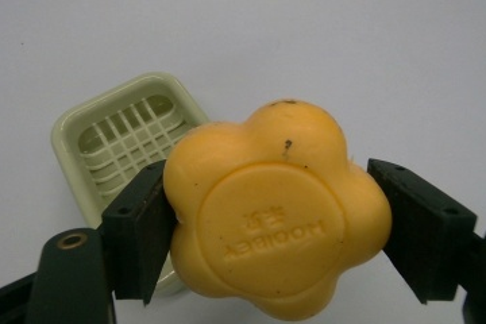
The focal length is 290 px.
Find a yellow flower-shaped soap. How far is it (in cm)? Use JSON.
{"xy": [281, 207], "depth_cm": 6.8}
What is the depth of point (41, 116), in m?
0.212
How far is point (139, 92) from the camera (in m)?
0.190
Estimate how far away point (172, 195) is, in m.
0.073
